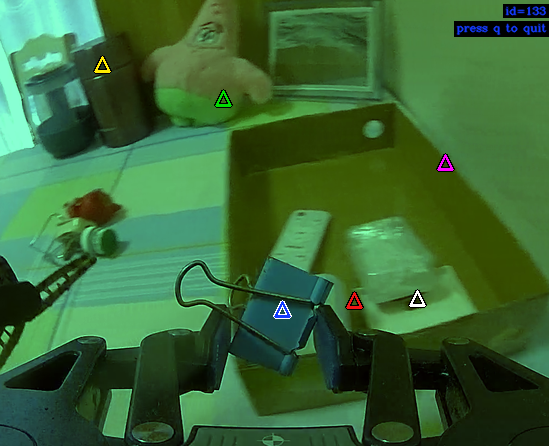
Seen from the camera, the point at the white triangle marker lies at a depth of 319 mm.
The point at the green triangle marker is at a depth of 634 mm.
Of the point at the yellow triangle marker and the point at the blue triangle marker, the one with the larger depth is the point at the yellow triangle marker.
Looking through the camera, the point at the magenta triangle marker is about 372 mm away.
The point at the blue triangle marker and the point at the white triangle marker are 222 mm apart.
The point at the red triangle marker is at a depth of 338 mm.
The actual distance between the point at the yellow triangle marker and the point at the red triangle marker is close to 558 mm.
